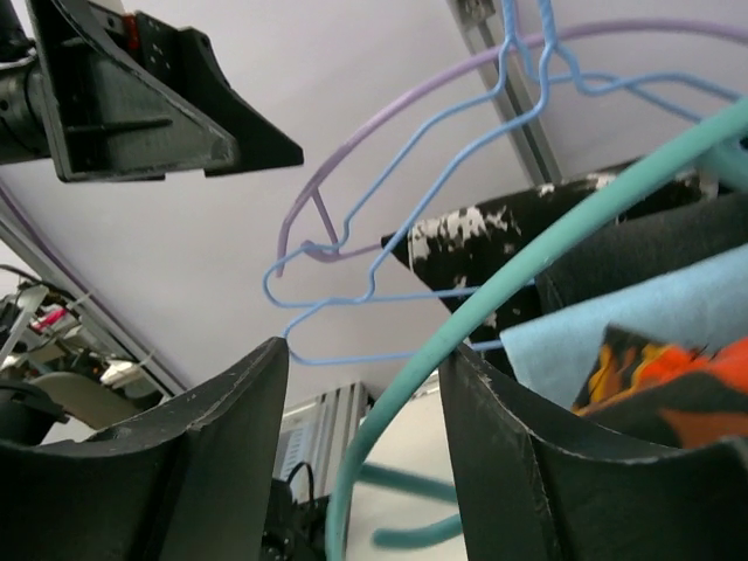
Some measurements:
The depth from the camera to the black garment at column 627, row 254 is 0.29 m.
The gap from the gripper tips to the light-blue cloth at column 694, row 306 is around 0.20 m.
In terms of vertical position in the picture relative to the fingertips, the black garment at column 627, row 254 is further up.
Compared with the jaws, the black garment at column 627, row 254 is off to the right.
